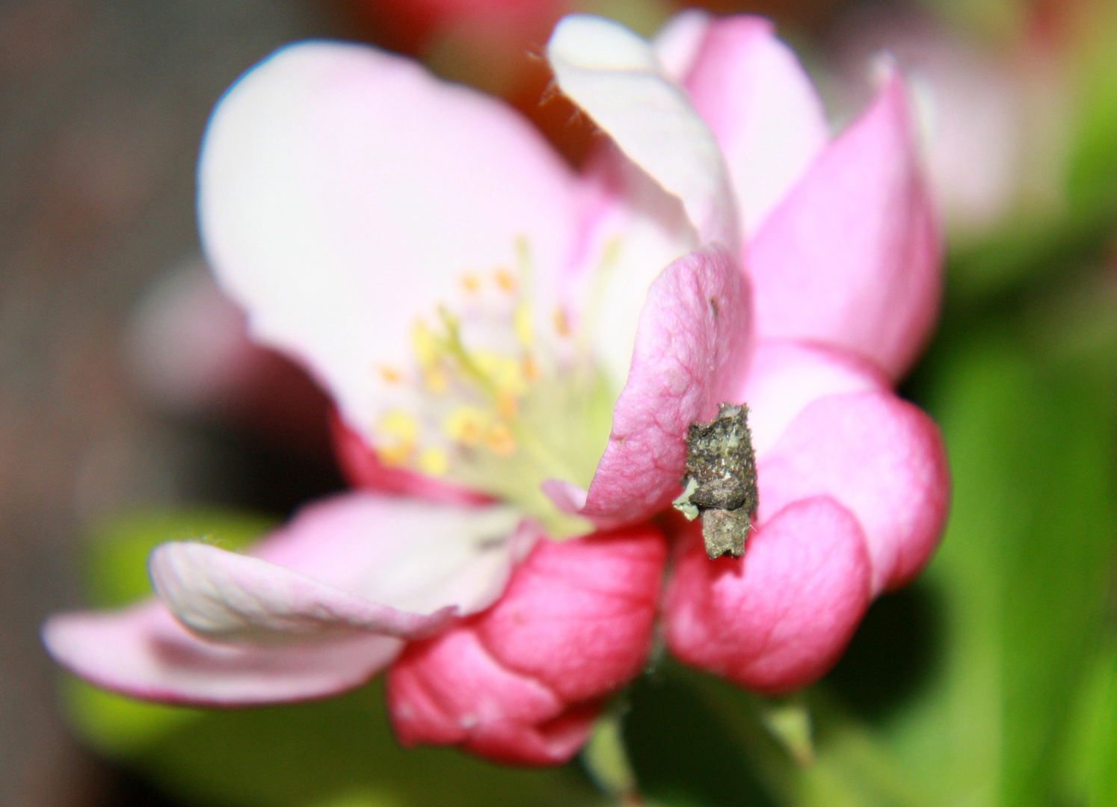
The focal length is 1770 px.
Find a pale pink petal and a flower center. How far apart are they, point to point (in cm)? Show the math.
Pale pink petal: pixel (370, 207), depth ≈ 8.9 cm
Flower center: pixel (499, 399), depth ≈ 9.0 cm
Difference in the image plane ≈ 1.2 cm
Depth difference = 9.0 - 8.9 = 0.1 cm
Straight-line distance = √(difference in the image plane² + depth difference²) = √(1.2² + 0.1²) = 1.2 cm
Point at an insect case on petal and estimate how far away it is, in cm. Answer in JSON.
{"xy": [721, 480], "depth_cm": 7.0}
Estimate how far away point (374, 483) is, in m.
0.087
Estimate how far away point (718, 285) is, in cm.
7.1
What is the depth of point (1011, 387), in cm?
10.1
